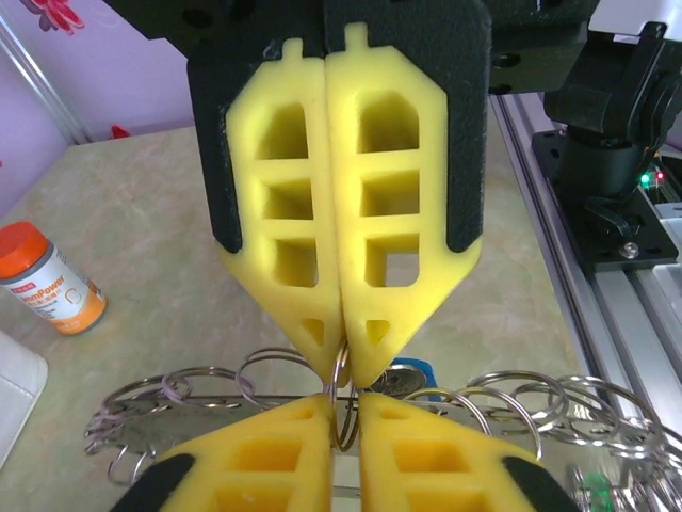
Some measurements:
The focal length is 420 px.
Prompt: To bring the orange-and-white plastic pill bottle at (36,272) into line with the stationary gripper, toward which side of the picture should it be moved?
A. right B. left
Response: A

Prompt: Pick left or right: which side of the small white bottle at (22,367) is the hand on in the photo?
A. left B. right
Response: B

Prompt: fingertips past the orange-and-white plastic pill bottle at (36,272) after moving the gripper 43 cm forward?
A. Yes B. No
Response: A

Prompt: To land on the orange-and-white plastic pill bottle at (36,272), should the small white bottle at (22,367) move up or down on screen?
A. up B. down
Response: A

